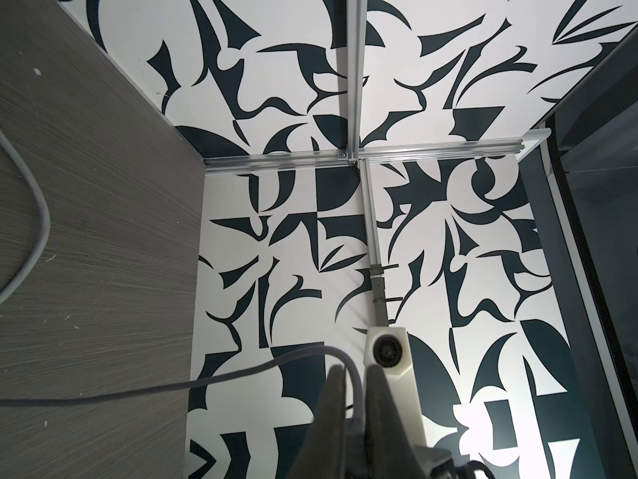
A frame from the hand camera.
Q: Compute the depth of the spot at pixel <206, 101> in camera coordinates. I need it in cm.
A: 61.5cm
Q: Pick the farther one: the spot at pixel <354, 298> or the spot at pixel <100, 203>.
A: The spot at pixel <354, 298>
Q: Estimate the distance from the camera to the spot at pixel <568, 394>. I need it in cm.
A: 60.0cm
